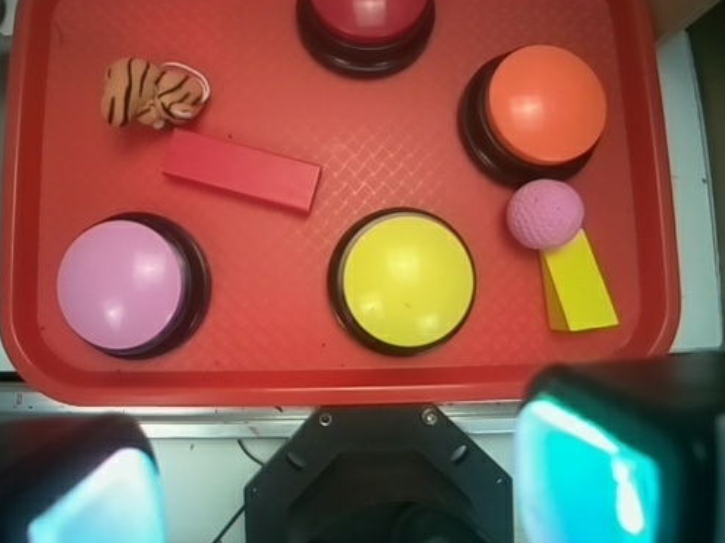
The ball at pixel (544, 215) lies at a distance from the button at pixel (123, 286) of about 23 cm.
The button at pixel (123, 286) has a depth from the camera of 25 cm.
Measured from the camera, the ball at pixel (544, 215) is 27 cm away.
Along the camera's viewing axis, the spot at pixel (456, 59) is 31 cm out.
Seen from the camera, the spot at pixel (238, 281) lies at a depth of 29 cm.
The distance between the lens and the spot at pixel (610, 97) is 31 cm.
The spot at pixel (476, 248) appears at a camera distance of 30 cm.
